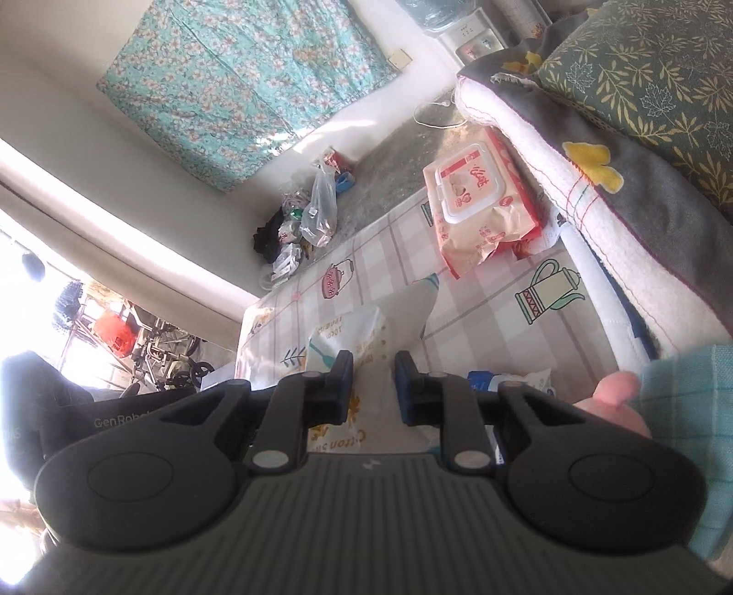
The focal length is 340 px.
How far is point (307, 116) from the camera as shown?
1599mm

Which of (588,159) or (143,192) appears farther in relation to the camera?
(143,192)

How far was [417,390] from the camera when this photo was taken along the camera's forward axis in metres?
0.095

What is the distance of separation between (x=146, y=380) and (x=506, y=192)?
7.161 ft

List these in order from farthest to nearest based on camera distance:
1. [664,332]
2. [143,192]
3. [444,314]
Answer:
[143,192]
[444,314]
[664,332]

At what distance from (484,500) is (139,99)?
207.5cm

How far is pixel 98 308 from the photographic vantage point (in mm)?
2148

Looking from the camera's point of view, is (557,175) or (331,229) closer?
(557,175)

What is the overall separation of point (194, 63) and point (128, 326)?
1662mm

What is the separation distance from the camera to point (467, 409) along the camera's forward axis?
7.5 centimetres

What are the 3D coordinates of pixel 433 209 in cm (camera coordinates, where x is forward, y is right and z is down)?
(39.2, 7.1, -8.2)

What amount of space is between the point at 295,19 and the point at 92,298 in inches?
100.25

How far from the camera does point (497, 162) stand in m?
0.347

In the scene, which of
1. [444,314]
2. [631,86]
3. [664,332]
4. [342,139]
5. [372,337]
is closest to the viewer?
[372,337]

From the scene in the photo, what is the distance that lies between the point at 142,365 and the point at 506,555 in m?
2.426

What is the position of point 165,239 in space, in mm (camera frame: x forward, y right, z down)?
(1445, -1005, -195)

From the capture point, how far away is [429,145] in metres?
1.457

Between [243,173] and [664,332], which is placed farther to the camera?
[243,173]

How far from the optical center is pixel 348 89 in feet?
4.949

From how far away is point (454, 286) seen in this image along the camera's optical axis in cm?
38.8

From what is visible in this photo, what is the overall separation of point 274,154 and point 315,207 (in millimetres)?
413

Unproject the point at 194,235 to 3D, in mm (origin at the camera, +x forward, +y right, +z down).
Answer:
(1601, -922, -232)

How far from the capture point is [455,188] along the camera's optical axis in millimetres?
373
